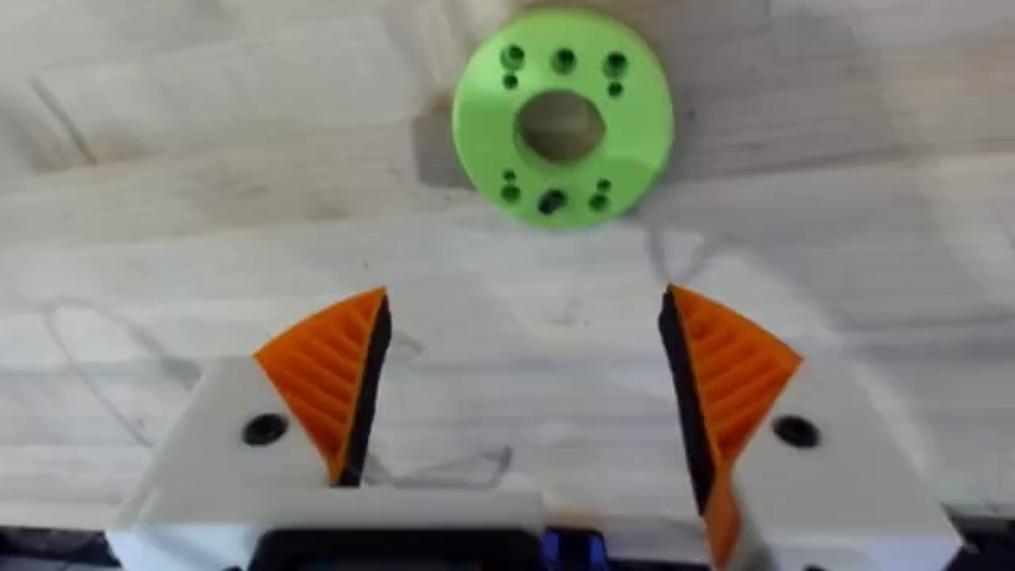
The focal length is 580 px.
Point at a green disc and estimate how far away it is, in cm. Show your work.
Position in the image: (565, 49)
Endpoints: (454, 118), (673, 118)
Span in the image = 673 - 454 = 219 px
Real span ≈ 8.6 cm
Distance from the camera = focal length · real span / span in the image = 580 · 8.6 / 219 = 22.8 cm
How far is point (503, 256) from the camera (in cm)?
29.7
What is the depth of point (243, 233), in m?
0.317
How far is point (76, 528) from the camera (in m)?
0.587
